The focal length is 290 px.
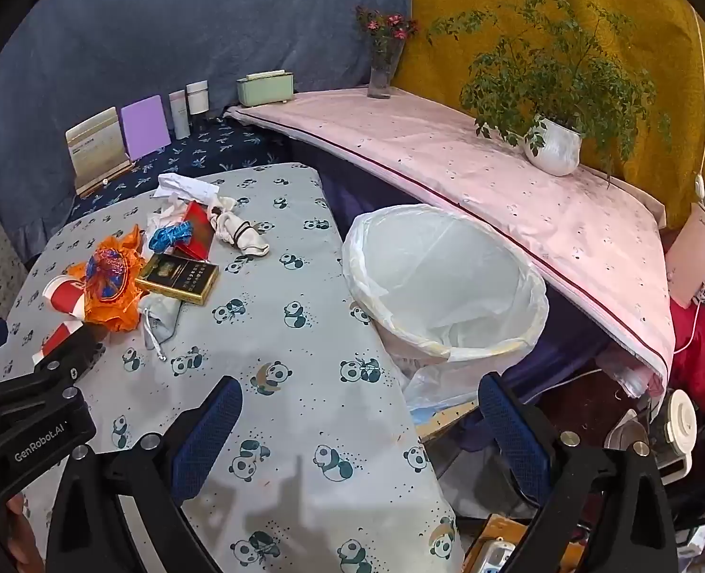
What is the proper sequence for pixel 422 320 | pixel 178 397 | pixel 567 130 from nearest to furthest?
1. pixel 178 397
2. pixel 422 320
3. pixel 567 130

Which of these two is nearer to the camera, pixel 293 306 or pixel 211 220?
pixel 293 306

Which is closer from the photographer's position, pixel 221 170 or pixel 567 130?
pixel 567 130

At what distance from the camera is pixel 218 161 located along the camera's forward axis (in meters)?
0.729

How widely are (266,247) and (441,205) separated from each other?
0.892 feet

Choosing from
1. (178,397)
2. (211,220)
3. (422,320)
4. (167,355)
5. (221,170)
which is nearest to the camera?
(178,397)

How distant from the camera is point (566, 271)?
0.318m

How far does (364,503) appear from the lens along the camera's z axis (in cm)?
17.1

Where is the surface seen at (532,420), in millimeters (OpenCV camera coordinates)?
(55, 41, 71)

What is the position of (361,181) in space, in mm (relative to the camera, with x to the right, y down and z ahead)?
(22, -284, 760)

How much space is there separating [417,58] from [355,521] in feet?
4.548

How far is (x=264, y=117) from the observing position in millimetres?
744

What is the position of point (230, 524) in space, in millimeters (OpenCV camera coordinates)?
(-93, 173, 149)

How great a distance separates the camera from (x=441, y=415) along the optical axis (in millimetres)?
448

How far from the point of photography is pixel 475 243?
41.5 cm

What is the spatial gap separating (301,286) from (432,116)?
834 mm

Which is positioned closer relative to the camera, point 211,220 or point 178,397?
point 178,397

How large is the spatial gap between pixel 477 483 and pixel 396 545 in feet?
2.824

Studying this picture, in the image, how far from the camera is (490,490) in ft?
2.392

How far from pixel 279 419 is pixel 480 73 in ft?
2.812

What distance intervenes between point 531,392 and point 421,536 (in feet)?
1.881

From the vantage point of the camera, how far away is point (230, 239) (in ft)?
1.132

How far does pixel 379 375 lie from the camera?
0.248 meters
